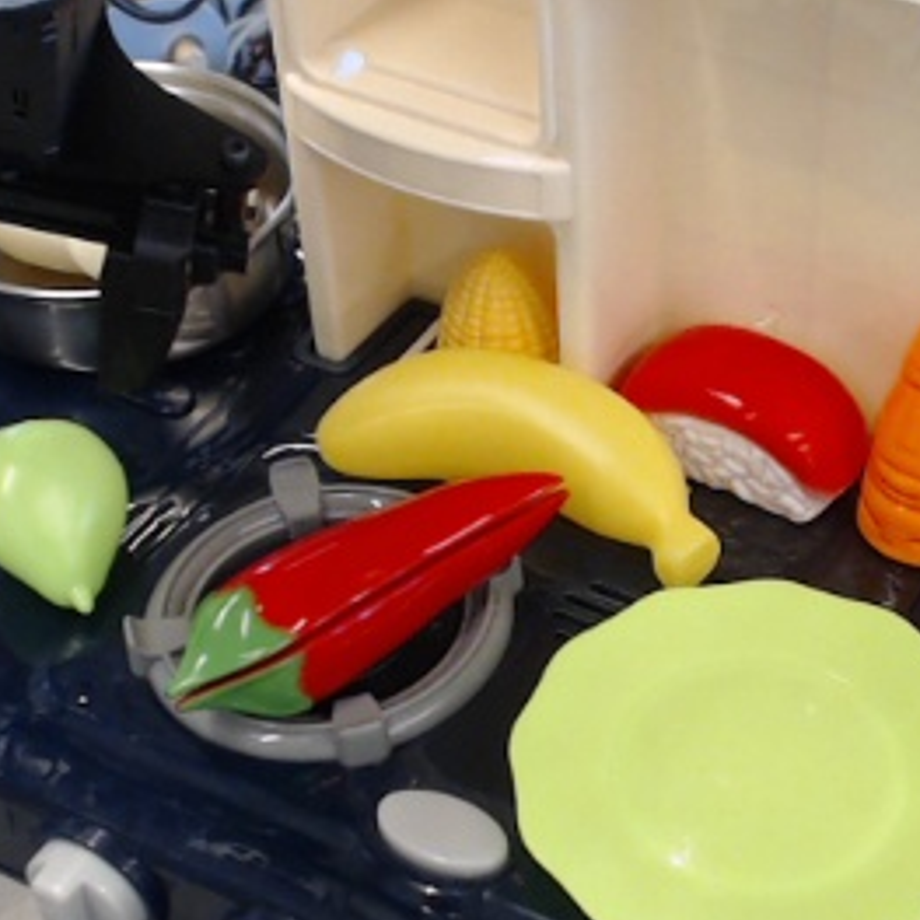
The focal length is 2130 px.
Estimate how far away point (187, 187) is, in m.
0.408
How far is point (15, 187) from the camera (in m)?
0.418
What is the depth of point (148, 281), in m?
0.421
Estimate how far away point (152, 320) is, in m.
0.431
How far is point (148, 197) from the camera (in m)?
0.415
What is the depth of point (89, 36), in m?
0.410
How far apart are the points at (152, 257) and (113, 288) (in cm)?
1.4
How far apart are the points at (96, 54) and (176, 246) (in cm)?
4.1
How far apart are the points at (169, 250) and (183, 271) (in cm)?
0.6
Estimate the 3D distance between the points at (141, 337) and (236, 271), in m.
0.025
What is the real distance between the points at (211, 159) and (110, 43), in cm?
3.4
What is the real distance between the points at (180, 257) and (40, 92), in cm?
4.4
